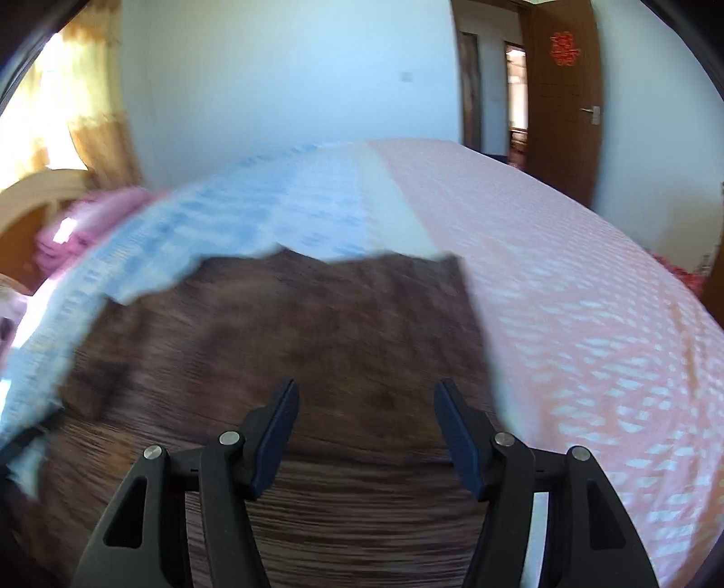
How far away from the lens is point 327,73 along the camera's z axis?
1.457 meters

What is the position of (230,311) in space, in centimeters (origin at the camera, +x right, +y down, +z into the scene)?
(-10.3, 0.0, 19.7)

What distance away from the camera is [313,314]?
0.189 metres

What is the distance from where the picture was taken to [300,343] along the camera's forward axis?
17.0 centimetres

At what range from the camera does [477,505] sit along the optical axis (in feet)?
0.300

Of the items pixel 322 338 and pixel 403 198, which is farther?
pixel 403 198

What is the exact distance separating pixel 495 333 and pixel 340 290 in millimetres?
116

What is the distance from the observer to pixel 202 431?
0.125m

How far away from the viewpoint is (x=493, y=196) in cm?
38.2

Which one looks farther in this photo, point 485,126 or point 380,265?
point 485,126

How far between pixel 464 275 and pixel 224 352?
0.200 metres

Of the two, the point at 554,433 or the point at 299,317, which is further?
the point at 299,317

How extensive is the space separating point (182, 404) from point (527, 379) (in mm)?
210

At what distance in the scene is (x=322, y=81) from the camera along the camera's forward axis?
1.492 meters

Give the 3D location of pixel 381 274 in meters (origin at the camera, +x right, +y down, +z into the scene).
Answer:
(0.012, -0.028, 0.212)

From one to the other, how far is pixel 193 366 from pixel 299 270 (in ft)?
0.388

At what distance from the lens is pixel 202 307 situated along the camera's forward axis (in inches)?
8.02
